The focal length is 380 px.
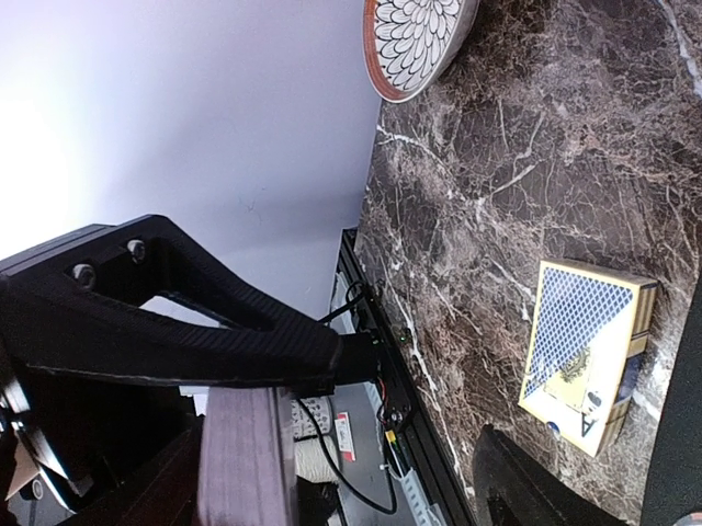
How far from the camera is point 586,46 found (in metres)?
0.15

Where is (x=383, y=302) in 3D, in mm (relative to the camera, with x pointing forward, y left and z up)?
(459, -52, -48)

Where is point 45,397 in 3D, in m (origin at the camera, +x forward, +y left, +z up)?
(0.075, 0.080, -0.036)

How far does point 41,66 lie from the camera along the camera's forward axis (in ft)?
1.04

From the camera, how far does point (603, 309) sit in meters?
0.14

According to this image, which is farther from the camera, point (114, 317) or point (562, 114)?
point (562, 114)

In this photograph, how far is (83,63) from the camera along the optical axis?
1.110 feet

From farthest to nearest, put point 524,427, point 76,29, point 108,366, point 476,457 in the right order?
point 76,29
point 524,427
point 476,457
point 108,366

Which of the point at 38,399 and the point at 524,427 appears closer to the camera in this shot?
the point at 38,399

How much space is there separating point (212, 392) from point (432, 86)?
325mm

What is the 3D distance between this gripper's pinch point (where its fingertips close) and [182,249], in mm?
74

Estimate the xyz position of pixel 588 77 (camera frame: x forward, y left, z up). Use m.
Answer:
(0.155, -0.133, 0.100)

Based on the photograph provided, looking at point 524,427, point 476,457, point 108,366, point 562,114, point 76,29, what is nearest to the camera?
point 108,366

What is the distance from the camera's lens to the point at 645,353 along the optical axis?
0.14 meters

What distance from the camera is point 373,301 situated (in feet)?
1.60

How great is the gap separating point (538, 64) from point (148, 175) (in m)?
0.47

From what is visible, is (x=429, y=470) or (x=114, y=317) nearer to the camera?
(x=114, y=317)

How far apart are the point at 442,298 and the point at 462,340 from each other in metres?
0.04

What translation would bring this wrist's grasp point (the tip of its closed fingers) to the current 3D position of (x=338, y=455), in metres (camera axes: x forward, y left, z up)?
(0.588, 0.005, -0.329)

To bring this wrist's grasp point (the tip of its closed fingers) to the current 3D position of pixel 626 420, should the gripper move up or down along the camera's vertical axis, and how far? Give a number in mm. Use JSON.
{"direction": "down", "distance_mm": 28}

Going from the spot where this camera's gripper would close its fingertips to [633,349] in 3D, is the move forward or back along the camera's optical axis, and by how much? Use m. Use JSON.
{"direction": "forward", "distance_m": 0.038}

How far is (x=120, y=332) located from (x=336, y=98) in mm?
454

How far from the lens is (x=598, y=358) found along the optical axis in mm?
146

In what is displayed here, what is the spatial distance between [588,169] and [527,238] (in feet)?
0.21

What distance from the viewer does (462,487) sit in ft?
0.94

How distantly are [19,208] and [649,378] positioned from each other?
2.358 ft

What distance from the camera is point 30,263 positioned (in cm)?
6.9
